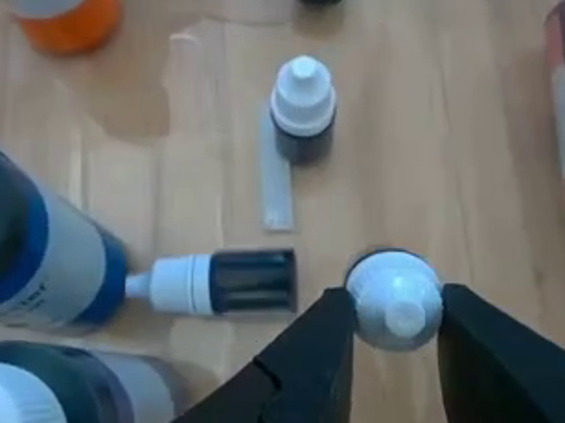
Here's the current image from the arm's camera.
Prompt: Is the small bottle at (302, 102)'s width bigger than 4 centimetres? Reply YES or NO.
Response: NO

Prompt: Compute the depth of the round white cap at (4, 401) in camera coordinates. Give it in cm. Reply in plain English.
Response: From where the picture was taken, the round white cap at (4, 401) is about 7.9 centimetres away.

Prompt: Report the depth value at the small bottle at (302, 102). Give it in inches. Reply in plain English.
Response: The camera sees the small bottle at (302, 102) at a depth of 6.8 inches.

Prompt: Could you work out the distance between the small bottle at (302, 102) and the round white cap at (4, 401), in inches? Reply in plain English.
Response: As the crow flies, the small bottle at (302, 102) to the round white cap at (4, 401) is 4.5 inches.

